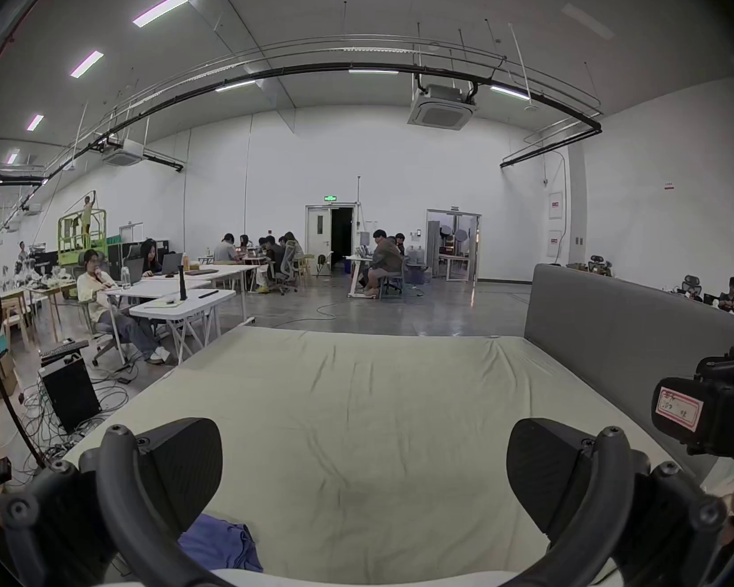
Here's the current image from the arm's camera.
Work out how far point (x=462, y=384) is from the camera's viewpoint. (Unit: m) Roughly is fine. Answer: 1.0m
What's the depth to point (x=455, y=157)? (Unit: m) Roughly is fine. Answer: 6.6m
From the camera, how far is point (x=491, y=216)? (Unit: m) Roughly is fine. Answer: 7.0m
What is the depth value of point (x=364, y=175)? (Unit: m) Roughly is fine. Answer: 6.8m
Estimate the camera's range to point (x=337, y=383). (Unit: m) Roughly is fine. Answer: 1.0m
